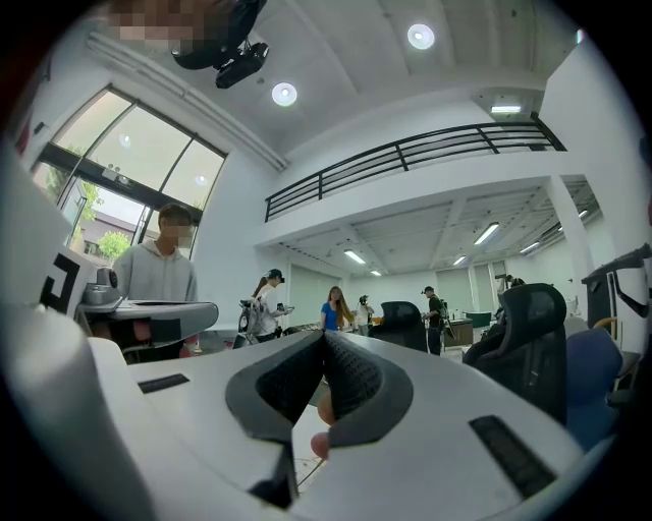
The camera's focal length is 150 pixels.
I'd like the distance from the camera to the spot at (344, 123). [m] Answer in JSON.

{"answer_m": 2.714}

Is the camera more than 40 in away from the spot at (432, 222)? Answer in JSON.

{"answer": true}

